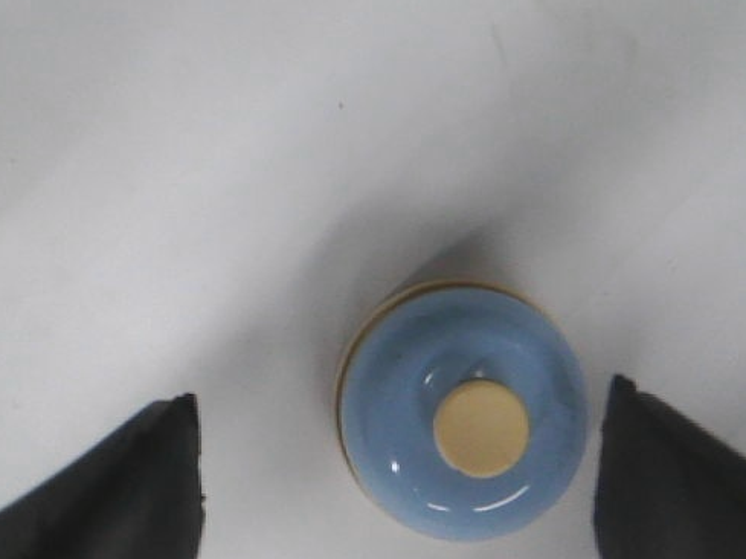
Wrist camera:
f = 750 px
<question>the bell broader than 0.03 metres</question>
<answer>yes</answer>
<question>Tell me the distance from the viewpoint to the bell. Answer in m. Number only.</question>
<answer>0.158</answer>
